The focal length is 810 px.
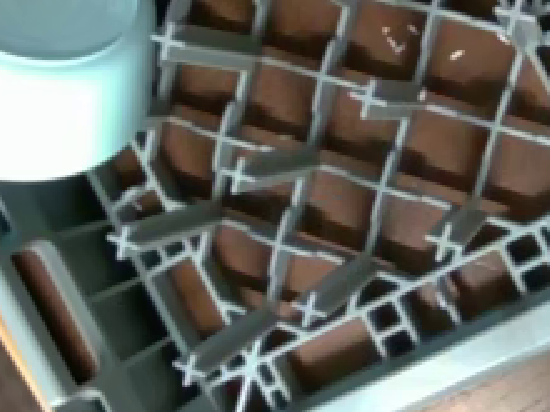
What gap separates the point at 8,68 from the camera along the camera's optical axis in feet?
0.926

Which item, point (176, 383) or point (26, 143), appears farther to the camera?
point (176, 383)

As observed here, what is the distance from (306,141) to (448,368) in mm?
116

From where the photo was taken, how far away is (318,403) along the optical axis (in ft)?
1.191

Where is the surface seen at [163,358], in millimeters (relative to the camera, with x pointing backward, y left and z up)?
(-380, 51, -71)

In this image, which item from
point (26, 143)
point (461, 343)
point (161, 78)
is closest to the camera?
point (26, 143)

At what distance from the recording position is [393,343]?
35.4 cm

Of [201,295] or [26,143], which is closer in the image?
[26,143]

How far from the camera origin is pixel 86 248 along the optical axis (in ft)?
1.215

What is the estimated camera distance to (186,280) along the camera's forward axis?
392 millimetres

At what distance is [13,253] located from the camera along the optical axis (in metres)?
0.336

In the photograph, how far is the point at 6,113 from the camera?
11.43 inches

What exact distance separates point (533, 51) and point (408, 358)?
13.8 cm

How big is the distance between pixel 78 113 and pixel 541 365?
0.219 m

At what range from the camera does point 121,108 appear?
0.319m

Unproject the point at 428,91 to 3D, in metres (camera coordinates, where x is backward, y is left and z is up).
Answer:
(-0.341, -0.065, 0.048)

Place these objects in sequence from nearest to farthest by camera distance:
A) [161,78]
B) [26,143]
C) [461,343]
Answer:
1. [26,143]
2. [461,343]
3. [161,78]

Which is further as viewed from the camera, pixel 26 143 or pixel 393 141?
pixel 393 141

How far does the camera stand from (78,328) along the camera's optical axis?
341 mm

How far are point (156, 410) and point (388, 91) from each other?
170 mm

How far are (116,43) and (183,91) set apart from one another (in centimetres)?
8.1

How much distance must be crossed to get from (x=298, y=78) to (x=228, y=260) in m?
0.091

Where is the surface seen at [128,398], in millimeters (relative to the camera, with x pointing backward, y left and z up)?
(-344, 61, -81)
